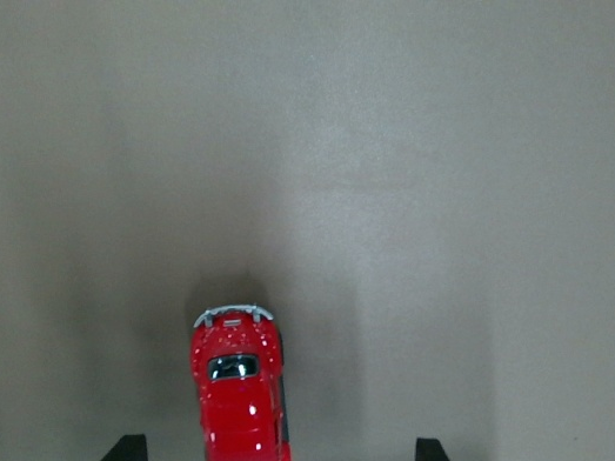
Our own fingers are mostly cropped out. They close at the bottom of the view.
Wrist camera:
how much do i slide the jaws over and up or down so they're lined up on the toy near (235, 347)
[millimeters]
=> left by 27 millimeters and up by 23 millimeters
